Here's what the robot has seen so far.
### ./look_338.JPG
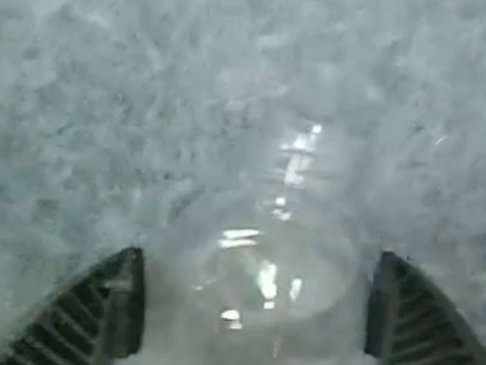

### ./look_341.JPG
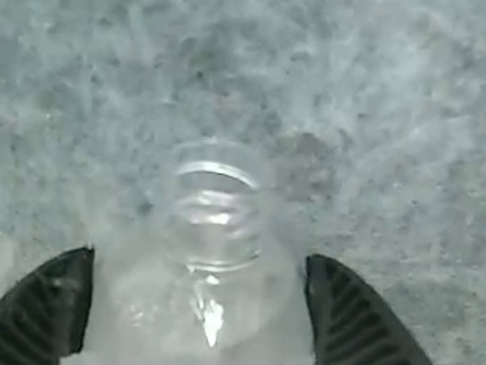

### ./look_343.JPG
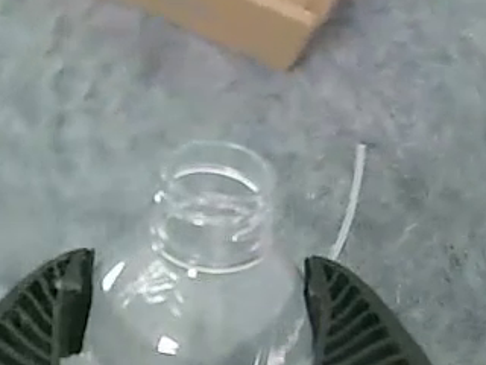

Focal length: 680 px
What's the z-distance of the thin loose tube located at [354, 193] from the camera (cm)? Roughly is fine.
about 30 cm
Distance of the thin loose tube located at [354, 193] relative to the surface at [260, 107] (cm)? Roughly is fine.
about 6 cm
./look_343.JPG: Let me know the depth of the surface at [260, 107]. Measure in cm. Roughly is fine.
about 30 cm
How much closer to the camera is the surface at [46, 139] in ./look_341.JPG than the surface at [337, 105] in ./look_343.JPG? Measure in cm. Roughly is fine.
18 cm
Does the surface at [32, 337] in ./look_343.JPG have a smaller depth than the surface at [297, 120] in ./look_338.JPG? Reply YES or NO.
YES
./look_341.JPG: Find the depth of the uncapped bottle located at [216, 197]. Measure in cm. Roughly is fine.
about 13 cm
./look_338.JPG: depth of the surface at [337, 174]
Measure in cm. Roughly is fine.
about 14 cm
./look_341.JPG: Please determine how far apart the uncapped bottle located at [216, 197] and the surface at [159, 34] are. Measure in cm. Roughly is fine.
about 3 cm
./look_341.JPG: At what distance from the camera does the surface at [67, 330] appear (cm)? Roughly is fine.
about 11 cm
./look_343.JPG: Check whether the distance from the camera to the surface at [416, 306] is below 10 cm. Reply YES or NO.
NO
